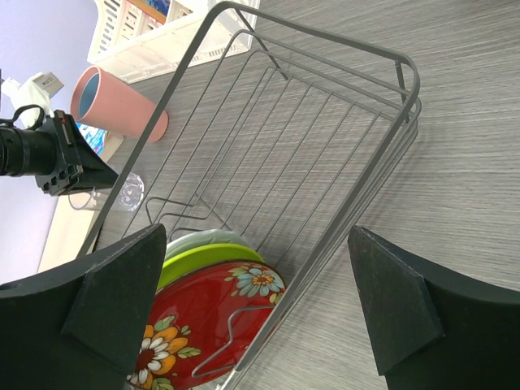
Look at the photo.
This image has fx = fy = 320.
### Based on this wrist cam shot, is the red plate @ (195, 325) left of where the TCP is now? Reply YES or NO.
YES.

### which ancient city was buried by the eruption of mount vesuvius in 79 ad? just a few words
pompeii, in roman italy

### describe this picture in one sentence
a gripper with dark fingers is held over a wire dish rack with a few plates in it, on a grey wood-look surface, with a pinkish cup and a white basket off to the side.

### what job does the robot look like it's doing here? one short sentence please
it seems to be loading or unloading plates in a dish rack.

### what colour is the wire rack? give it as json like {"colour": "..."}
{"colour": "grey"}

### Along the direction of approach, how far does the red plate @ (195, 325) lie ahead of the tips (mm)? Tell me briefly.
Still 10 millimeters.

